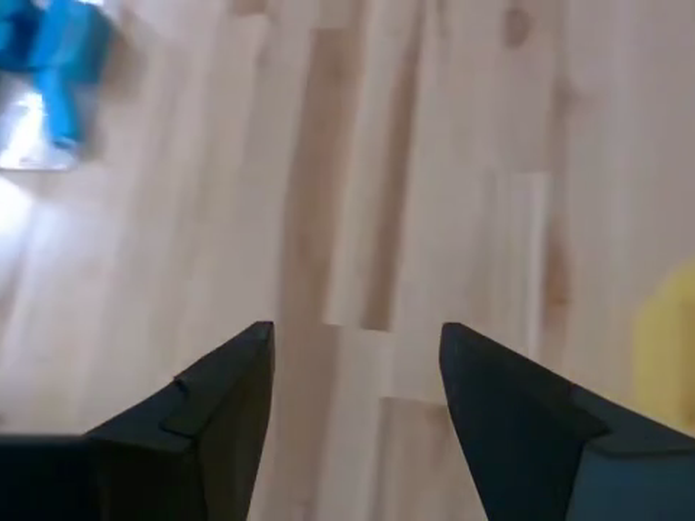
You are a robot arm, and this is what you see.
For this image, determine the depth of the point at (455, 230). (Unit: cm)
31.0 cm

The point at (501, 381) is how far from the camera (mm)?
80 mm

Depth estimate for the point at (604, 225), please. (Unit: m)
0.291 m

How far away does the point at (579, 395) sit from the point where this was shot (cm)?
7.3 cm

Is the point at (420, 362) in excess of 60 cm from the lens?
nope

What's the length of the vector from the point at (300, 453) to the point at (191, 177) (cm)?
22.0 cm

